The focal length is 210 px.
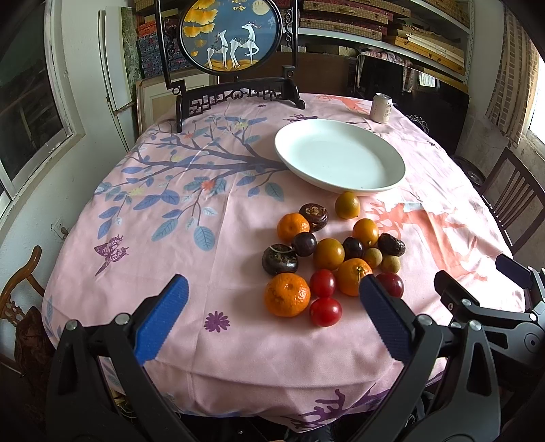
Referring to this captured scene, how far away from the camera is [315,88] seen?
1116 millimetres

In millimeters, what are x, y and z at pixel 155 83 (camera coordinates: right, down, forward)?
(-818, -925, 1071)

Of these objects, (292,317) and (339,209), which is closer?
(292,317)

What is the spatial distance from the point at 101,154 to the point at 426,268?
1.61m

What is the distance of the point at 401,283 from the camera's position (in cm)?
18.8

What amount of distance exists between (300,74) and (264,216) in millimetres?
1177

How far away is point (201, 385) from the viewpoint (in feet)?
0.45

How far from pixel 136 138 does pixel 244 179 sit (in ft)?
4.96

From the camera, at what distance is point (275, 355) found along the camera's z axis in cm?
16.5

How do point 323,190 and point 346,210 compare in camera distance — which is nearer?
point 346,210

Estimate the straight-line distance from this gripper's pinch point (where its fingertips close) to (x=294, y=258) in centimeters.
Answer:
10.2

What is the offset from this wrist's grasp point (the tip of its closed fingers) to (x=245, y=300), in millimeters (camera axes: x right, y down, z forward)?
(-29, 56, 79)

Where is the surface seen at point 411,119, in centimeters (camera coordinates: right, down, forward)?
(94.3, -65.2, 107.6)

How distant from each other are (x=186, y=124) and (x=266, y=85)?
276 millimetres

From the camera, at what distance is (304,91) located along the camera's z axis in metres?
1.14

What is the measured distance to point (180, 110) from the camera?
48.9 centimetres

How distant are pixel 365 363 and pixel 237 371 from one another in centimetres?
12.3

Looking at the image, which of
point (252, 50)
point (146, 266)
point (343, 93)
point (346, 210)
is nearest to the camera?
point (146, 266)

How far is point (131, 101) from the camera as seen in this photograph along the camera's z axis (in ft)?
3.69

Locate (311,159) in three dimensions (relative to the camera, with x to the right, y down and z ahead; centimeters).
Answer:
(7.2, -10.4, 37.5)

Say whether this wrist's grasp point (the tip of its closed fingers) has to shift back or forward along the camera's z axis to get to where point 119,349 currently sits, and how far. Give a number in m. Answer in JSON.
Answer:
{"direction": "back", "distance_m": 0.085}

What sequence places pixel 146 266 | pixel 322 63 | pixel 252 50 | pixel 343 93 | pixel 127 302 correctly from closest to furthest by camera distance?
1. pixel 127 302
2. pixel 146 266
3. pixel 252 50
4. pixel 322 63
5. pixel 343 93

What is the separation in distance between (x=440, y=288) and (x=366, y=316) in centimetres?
9.7

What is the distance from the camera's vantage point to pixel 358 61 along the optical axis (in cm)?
92.5

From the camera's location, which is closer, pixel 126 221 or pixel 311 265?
pixel 311 265

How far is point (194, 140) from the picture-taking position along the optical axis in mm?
456

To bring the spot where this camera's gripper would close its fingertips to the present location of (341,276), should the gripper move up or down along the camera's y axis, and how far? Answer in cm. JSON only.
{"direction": "down", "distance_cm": 3.0}
